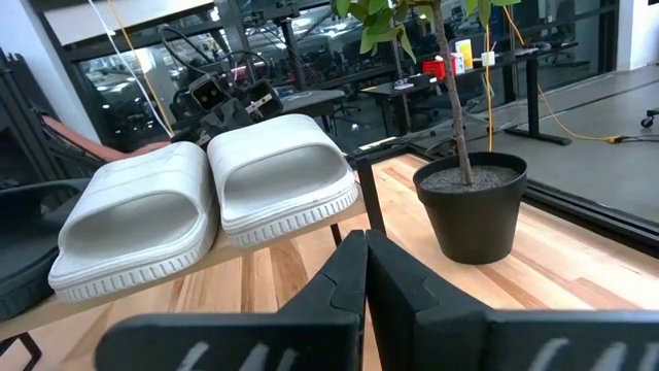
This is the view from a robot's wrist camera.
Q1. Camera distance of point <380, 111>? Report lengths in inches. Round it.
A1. 136

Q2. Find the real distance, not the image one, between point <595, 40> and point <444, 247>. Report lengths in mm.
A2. 5363

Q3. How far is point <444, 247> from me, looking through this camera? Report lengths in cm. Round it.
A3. 39

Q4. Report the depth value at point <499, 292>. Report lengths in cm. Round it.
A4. 33

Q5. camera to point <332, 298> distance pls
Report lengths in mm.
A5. 63

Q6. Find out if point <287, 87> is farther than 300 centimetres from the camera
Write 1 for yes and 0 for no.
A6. 0

